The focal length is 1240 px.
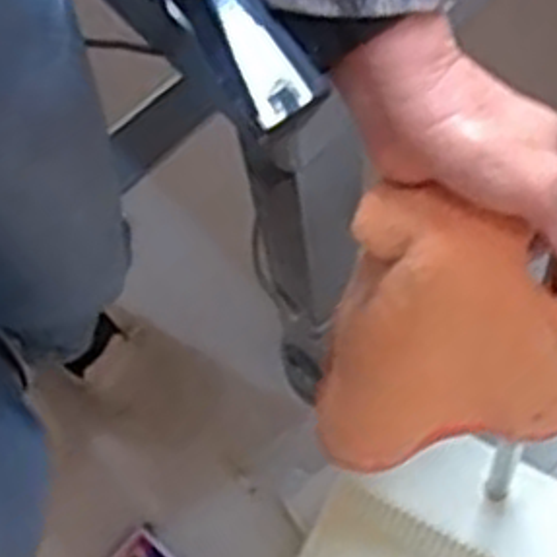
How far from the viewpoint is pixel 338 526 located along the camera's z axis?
112.0 centimetres

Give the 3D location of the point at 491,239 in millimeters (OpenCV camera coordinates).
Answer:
(91, -16, 526)

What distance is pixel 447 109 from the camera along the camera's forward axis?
0.479m

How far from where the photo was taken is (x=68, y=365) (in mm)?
1326

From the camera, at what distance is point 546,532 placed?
105.8cm

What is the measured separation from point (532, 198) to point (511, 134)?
1.06 inches

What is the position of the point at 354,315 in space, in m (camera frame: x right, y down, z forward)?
(0.037, 0.018, 0.614)

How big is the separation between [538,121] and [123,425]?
904mm

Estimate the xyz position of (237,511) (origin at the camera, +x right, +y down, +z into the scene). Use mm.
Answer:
(-40, 237, 1316)

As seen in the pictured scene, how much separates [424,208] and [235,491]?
83.8 cm

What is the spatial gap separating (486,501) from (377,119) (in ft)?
2.118

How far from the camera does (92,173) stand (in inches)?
30.76

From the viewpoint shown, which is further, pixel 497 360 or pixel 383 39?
pixel 497 360

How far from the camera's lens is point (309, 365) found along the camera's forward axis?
53.44 inches

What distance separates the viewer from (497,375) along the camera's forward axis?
57.8cm

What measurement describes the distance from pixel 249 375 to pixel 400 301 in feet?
2.645

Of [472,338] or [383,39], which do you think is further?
[472,338]

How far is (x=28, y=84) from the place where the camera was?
0.666 m

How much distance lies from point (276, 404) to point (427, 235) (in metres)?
0.831

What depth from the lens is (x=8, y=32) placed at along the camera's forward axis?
631 millimetres
